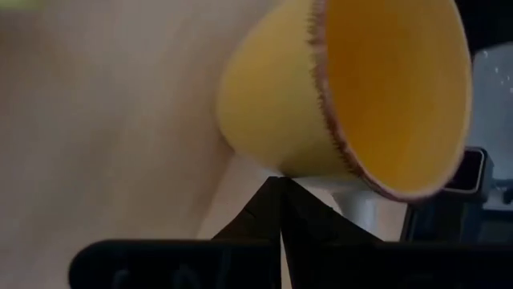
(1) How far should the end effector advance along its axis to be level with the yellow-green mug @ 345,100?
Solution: 47 millimeters
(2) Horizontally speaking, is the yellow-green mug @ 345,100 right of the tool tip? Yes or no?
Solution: Yes
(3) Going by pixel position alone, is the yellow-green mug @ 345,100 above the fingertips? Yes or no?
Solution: Yes
